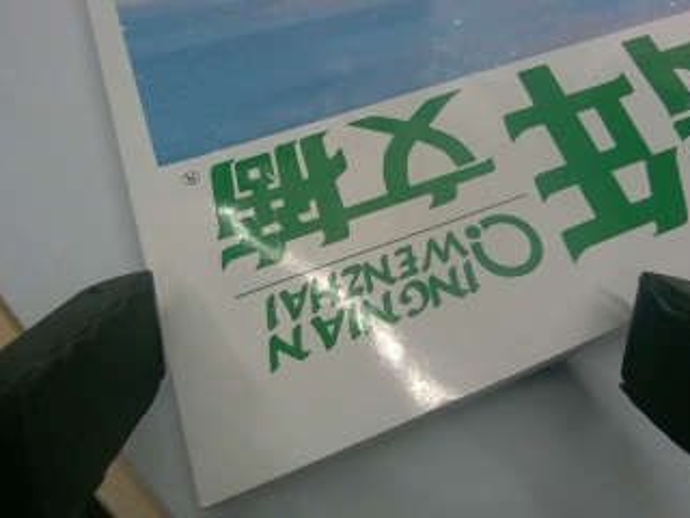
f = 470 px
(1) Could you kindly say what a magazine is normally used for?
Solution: Reading articles and stories
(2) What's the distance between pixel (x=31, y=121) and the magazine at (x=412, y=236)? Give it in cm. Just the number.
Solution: 12
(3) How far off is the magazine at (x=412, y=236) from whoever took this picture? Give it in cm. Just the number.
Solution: 11
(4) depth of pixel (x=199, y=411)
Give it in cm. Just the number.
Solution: 8
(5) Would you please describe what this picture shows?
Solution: A white-bordered magazine with green Chinese characters and lettering appears upside down on a pale surface, with two dark gripper fingers at the sides.
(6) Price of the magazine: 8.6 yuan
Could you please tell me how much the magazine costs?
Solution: The magazine costs 8.6 yuan.
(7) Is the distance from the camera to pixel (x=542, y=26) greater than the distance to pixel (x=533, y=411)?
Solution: Yes.
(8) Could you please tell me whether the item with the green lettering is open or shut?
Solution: Shut
